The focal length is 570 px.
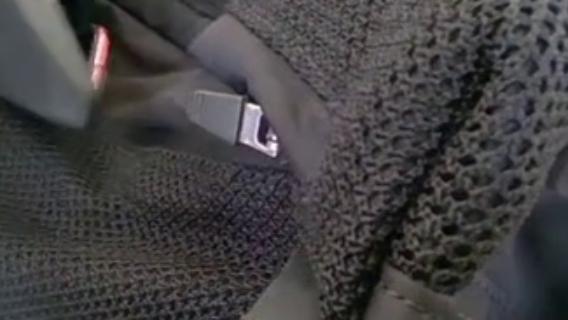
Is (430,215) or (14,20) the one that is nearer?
(430,215)

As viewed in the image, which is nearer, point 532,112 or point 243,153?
point 532,112

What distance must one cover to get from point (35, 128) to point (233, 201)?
0.205 feet

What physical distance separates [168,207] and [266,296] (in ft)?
0.17

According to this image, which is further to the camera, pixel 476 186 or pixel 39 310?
pixel 39 310

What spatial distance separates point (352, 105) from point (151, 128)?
0.241ft

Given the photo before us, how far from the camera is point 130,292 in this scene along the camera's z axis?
4.63 inches

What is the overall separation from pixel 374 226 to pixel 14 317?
0.297 feet

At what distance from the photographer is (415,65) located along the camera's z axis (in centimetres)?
7.6

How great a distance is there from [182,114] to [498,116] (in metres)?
0.09

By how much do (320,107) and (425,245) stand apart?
3.2 cm

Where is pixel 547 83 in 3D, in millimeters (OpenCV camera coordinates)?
(33, -10, 71)

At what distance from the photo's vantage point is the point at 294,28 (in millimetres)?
106

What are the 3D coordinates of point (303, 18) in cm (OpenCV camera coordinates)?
(0.4, -2.6, 10.6)

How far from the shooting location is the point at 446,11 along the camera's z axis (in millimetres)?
77

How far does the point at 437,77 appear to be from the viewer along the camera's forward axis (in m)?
0.07

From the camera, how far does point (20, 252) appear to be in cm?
13.0

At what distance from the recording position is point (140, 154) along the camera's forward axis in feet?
0.45

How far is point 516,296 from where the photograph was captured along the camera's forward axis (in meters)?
0.11

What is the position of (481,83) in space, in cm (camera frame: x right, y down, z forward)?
(2.6, -1.0, 7.4)

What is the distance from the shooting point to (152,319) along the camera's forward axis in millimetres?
115
